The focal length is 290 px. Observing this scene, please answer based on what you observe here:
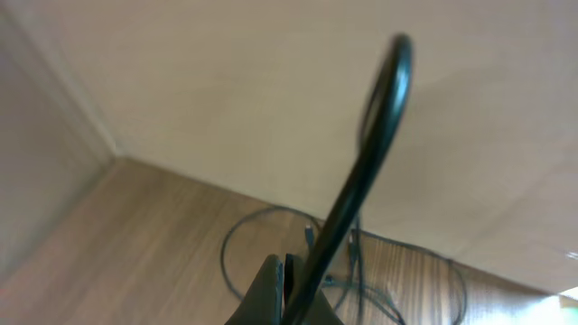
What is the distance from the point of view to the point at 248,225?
50.5 cm

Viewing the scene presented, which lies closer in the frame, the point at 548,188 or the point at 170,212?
the point at 548,188

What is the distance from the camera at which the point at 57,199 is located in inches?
20.22

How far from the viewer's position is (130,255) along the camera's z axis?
470mm

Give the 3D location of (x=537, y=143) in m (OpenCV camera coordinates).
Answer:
(0.209, -0.015, 0.241)

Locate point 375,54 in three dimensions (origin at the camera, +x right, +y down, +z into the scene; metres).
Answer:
(0.074, -0.089, 0.242)

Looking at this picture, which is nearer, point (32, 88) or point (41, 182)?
point (32, 88)

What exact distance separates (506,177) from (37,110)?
61.7 cm

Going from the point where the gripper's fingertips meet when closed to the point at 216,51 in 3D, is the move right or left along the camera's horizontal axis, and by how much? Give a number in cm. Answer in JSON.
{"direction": "left", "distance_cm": 7.3}

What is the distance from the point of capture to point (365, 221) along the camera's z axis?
455 mm

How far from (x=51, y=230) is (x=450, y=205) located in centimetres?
61.8

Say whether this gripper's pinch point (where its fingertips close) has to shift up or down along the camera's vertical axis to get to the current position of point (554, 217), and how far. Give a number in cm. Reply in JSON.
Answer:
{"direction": "down", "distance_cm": 2.2}

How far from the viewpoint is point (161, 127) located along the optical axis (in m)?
0.463

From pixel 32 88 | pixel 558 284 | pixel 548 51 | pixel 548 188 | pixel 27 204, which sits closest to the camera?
pixel 548 51

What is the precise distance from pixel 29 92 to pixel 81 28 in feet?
0.474

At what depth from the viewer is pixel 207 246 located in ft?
1.574

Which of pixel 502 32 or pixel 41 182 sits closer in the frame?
pixel 502 32

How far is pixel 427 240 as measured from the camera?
43.0cm

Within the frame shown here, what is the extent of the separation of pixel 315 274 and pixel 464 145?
0.854 ft

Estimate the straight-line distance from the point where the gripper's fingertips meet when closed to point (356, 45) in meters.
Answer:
0.206

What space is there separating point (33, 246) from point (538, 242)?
2.377ft

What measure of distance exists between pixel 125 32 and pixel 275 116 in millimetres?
201

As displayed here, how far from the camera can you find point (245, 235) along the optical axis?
0.493 meters

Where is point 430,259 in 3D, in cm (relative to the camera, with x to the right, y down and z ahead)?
(23.0, 15.6, 46.4)

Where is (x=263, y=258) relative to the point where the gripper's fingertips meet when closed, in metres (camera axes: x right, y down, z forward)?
(-0.036, 0.120, 0.373)

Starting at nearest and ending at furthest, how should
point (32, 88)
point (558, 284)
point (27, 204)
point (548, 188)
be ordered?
point (548, 188)
point (558, 284)
point (32, 88)
point (27, 204)

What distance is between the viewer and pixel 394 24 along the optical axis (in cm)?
21.9
